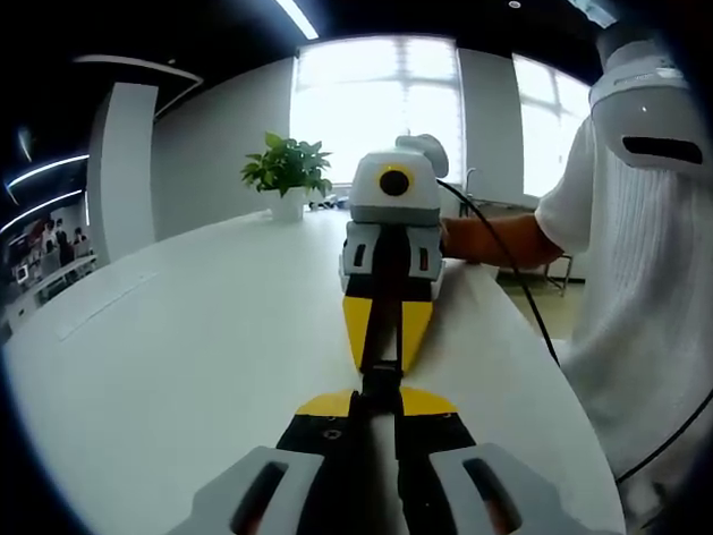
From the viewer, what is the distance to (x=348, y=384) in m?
0.134

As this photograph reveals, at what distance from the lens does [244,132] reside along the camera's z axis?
205.3 centimetres

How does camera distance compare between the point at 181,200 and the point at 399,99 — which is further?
the point at 181,200

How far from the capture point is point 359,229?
0.712 ft

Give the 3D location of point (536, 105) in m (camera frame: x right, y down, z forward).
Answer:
(1.766, -1.669, 1.471)

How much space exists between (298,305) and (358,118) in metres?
2.323

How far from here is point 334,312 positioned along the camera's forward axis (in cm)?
22.0

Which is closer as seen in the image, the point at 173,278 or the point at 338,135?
the point at 173,278

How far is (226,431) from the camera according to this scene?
0.308 feet

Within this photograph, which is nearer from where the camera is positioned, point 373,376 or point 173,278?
point 373,376

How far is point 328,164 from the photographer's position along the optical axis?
1.013 m

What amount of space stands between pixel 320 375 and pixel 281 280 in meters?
0.183

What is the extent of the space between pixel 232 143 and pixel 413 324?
9.051 ft

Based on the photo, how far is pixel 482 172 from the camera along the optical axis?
5.992 ft

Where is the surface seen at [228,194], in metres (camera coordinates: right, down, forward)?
(-1.406, -0.810, 2.281)

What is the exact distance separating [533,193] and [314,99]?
2.374 m

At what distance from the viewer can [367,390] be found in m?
0.123
